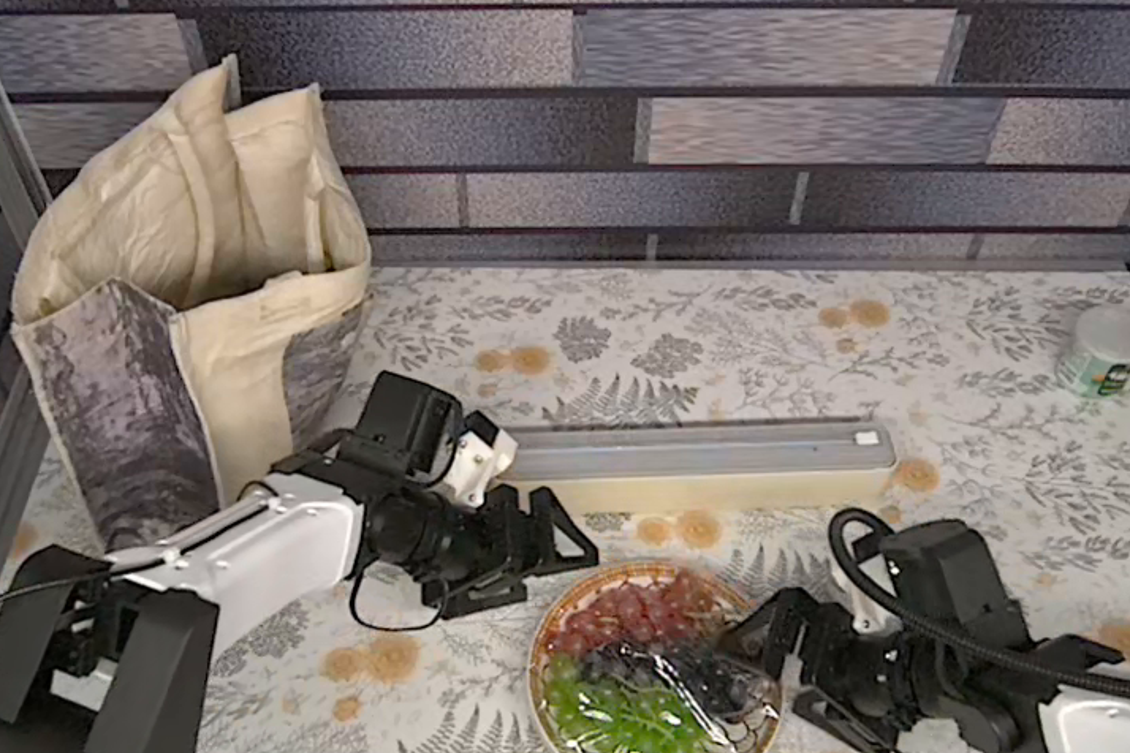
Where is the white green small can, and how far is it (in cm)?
(1110, 342), 108.5 cm
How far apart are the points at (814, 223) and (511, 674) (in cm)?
59.5
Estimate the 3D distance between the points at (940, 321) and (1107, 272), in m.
0.212
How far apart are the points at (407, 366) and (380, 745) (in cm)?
39.1
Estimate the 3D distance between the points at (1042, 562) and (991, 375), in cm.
21.6
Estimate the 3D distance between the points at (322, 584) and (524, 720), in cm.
29.3
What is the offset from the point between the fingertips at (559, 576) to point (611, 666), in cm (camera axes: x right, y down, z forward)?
4.1, 6.8, -1.5
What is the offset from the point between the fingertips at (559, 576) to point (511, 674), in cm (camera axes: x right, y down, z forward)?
-3.9, 8.6, 3.0
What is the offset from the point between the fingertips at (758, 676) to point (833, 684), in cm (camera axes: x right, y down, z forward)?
3.4, -2.0, -9.7
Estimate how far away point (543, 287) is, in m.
1.226
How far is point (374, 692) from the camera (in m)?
0.936
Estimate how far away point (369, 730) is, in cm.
91.8
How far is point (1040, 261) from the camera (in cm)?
128.0
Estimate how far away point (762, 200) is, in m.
1.214
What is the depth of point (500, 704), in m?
0.930
